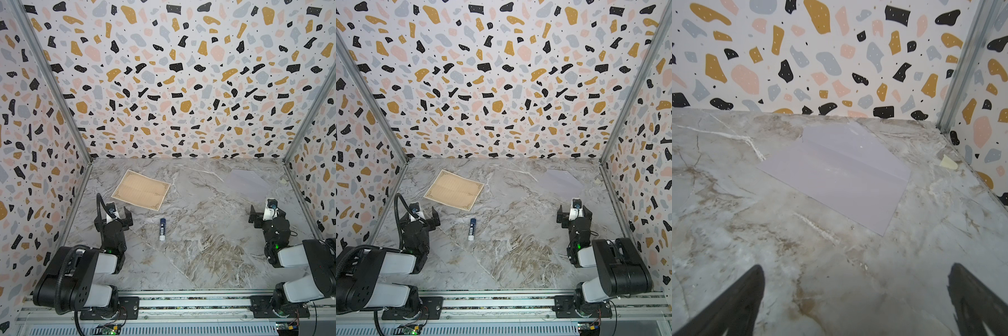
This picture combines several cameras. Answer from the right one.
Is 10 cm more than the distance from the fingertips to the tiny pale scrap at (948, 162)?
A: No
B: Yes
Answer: A: No
